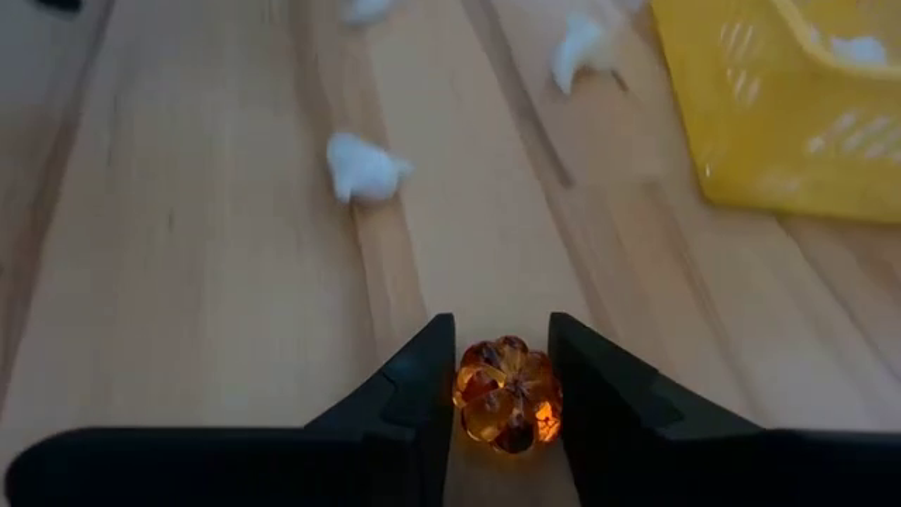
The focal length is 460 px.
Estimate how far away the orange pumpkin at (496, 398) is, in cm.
9.1
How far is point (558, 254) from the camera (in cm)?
12.5
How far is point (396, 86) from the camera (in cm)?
15.7
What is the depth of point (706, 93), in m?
0.142
